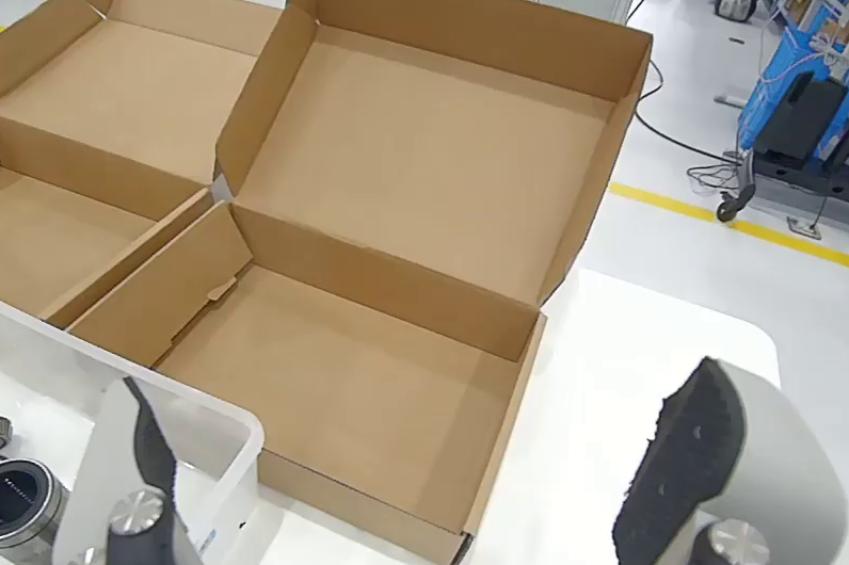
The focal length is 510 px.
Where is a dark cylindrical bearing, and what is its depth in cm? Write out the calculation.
Location: (12, 503)
Edge pixels: (1, 555), (22, 459)
Span in the image = √((22 − 1)² + (555 − 459)²) = 98 px
Real span ≈ 5.5 cm
Distance from the camera = focal length × real span ÷ span in the image = 510 × 5.5 ÷ 98 = 28.6 cm
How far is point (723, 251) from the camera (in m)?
1.76
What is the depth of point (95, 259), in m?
0.50
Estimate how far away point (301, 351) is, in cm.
46.0
